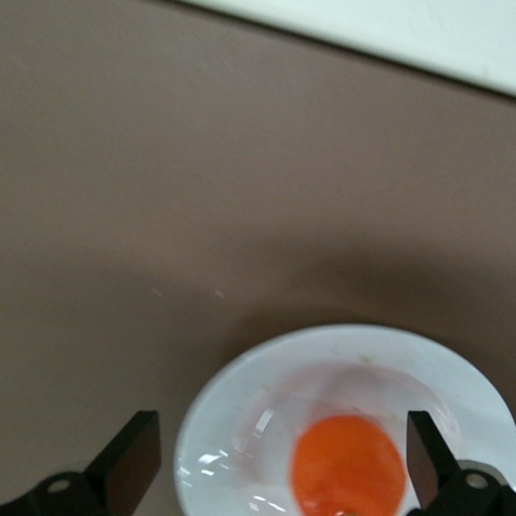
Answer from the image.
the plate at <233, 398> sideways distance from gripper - Left 3.8 cm.
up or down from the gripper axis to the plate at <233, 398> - Down.
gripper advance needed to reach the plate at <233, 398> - 9.5 cm.
